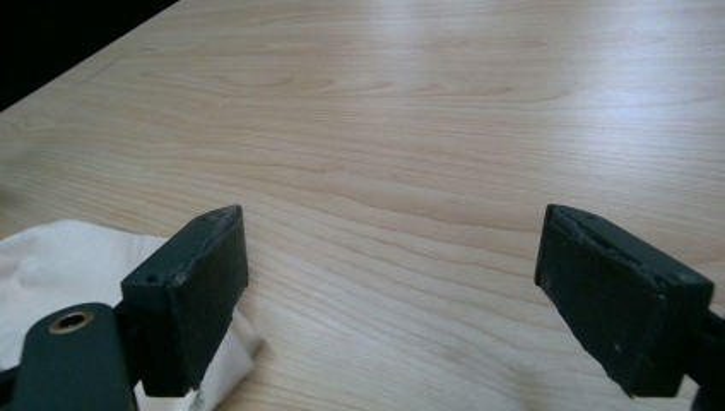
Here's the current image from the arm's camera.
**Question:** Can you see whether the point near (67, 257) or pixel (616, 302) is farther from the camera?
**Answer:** the point near (67, 257)

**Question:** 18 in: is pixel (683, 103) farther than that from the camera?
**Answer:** no

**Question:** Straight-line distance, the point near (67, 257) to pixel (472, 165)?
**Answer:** 9.2 in

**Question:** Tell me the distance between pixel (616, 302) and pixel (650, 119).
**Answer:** 6.7 in

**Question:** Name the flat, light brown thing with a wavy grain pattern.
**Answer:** A wood-grain tabletop

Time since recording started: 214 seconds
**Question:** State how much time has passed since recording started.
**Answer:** 214 seconds

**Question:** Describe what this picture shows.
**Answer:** Two dark gripper fingers are held open over a light wood-grain tabletop, with a pale piece of fabric at the lower left.

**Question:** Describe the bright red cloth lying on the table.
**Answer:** The cloth on the table is actually a pale, off-white colour, not red.

